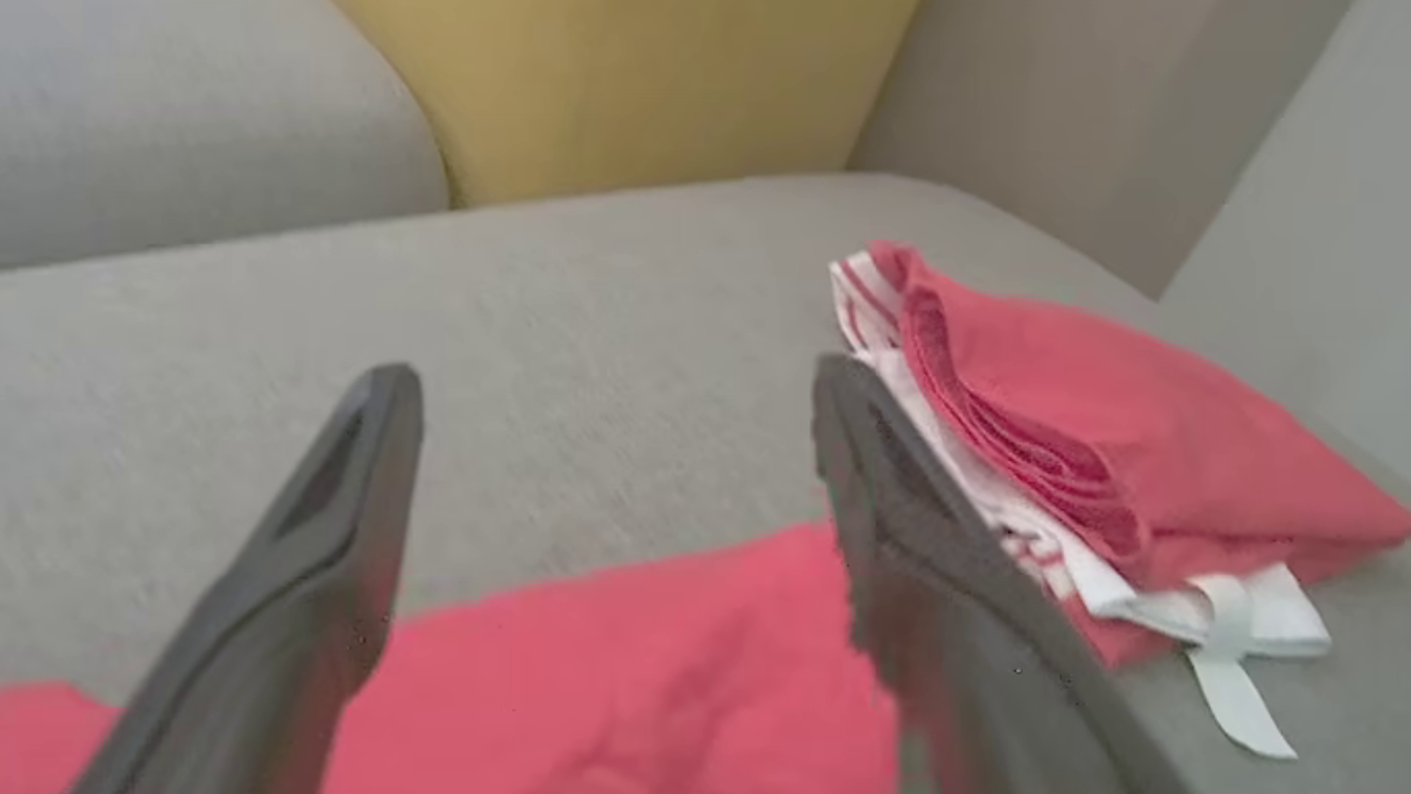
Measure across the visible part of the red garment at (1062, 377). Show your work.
Physical size ≈ 19.7 cm
Endpoints: (901, 246), (1311, 580)
Size in pixels = √((1311 - 901)² + (580 - 246)²) = 529 px
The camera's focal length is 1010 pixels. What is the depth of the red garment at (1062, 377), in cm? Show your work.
Depth = focal length · physical size / size in pixels = 1010 · 19.7 / 529 = 37.6 cm
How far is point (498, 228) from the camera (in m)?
0.462
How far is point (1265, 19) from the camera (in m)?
0.658
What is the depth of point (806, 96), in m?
0.698
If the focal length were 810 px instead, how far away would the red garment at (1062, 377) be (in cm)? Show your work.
Depth = focal length · physical size / size in pixels = 810 · 19.7 / 529 = 30.2 cm
